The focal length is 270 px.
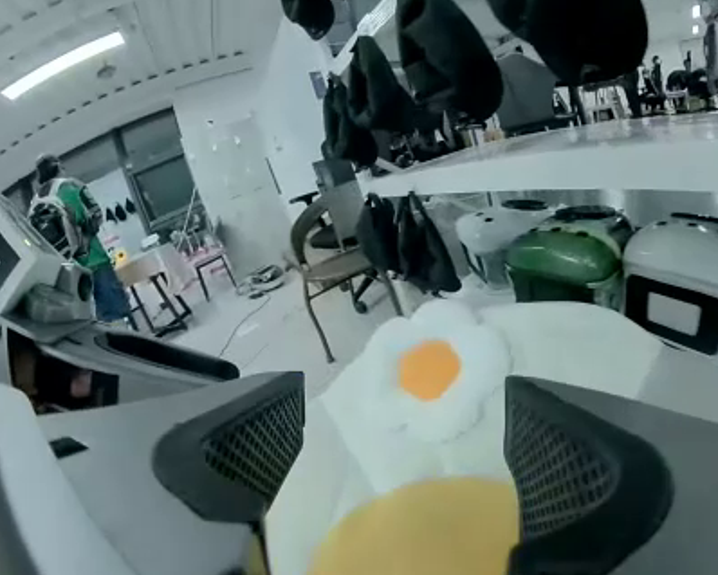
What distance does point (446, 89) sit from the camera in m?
0.33

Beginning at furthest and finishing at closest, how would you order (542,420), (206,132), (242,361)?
1. (206,132)
2. (242,361)
3. (542,420)

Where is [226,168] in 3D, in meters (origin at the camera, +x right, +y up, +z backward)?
(-1.669, 1.405, -3.036)

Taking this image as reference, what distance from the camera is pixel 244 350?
1.64 meters

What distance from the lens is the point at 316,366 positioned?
126.7cm

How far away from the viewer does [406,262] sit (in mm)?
650

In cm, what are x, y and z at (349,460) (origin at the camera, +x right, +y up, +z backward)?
(-2.7, -35.5, -52.9)

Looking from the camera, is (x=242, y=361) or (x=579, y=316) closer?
(x=579, y=316)

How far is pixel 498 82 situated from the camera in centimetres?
30.0

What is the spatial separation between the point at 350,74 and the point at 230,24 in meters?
3.32

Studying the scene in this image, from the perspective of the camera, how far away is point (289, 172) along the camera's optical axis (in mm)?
3315

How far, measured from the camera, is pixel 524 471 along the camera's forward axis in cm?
7.0

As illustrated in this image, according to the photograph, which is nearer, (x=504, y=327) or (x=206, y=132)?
(x=504, y=327)

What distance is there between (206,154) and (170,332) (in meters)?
2.12

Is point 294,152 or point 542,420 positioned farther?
point 294,152

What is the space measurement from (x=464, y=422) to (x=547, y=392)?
1.570 ft

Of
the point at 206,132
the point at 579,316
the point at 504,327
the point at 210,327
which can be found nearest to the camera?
the point at 579,316

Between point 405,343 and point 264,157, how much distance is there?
3.38 m

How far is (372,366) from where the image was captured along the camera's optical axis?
0.61 meters

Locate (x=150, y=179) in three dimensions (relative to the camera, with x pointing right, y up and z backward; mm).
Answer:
(-2881, 1347, -3119)

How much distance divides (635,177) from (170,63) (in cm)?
447.6

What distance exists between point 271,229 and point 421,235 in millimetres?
3047

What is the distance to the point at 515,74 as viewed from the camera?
1034mm
